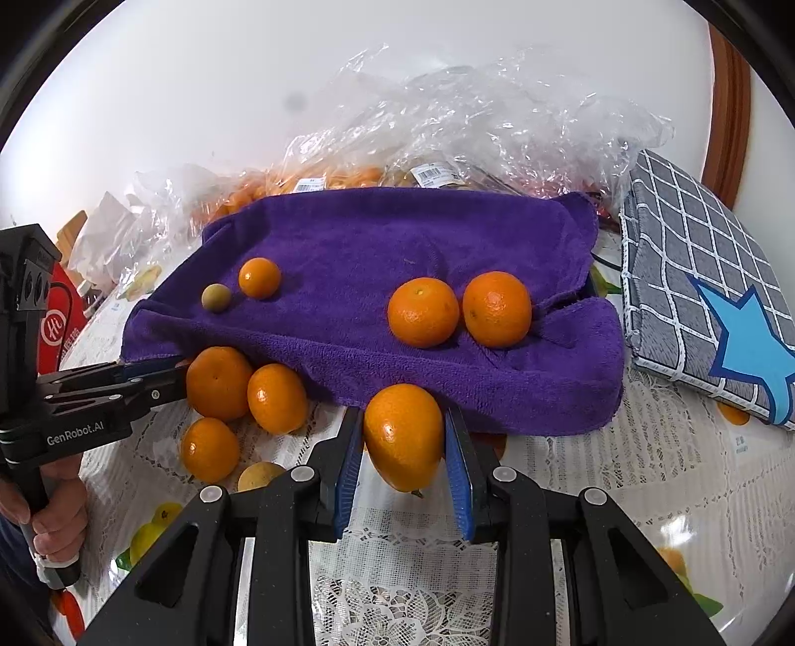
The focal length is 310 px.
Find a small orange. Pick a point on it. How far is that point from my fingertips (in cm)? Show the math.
Where the fingertips would meet: at (404, 422), depth ~ 12.9 cm
Small orange: at (498, 308), depth ~ 14.7 cm
Ahead = object depth - fingertip depth = 14.7 - 12.9 = 1.8 cm
Right of the fingertips ~ 4.7 cm
Down from the fingertips ~ -5.1 cm
Distance = sqrt(ahead**2 + right**2 + down**2) = sqrt(1.8**2 + 4.7**2 + (-5.1)**2) = 7.2 cm
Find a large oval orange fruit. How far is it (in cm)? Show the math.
Pixel: (404, 427)
Edge pixels: (367, 448), (443, 427)
Apparent span = sqrt((443 - 367)**2 + (448 - 427)**2) = 79 px
Real span ~ 2.8 cm
Distance = focal length * real span / apparent span = 310 * 2.8 / 79 = 11.0 cm
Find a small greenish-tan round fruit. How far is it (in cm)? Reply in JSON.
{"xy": [216, 297], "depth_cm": 20.9}
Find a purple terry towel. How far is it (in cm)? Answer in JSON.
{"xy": [343, 250], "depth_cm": 25.9}
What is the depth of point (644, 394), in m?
0.135
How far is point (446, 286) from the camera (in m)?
0.165
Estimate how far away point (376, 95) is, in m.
0.313
